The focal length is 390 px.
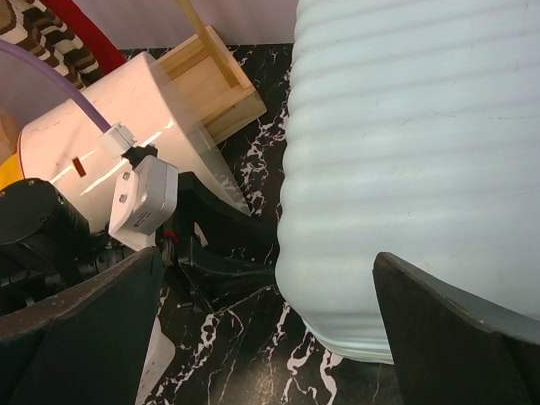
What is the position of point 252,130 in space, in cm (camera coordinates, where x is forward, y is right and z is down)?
(66.1, -3.0, -12.1)

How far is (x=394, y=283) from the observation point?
124 millimetres

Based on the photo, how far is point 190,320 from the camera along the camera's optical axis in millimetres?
536

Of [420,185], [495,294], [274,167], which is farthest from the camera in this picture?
[274,167]

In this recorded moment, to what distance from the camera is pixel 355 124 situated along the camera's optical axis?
0.921 ft

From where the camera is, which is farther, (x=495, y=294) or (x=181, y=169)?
(x=181, y=169)

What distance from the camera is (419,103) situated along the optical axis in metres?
0.27

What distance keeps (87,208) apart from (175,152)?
11.1cm

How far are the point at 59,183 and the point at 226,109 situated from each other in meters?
0.30

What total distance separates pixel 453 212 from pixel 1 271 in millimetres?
312

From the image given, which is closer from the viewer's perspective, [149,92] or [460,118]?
[460,118]

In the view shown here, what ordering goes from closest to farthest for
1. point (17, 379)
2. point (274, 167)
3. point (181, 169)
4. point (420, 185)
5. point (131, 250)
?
point (17, 379) < point (420, 185) < point (131, 250) < point (181, 169) < point (274, 167)

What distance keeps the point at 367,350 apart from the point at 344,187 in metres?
0.14

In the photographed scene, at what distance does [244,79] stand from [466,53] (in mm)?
421

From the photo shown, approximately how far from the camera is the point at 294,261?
25.5cm

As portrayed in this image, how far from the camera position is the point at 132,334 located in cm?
11.8

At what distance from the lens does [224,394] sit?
473mm

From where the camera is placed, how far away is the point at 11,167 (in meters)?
0.70

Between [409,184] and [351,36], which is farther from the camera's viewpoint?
[351,36]

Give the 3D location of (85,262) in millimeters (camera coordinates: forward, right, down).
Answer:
(310, -147, 48)

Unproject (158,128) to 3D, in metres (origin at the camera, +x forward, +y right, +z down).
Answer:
(0.381, -0.108, -0.072)

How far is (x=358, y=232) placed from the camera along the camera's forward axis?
0.24 metres

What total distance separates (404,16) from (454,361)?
0.30 meters
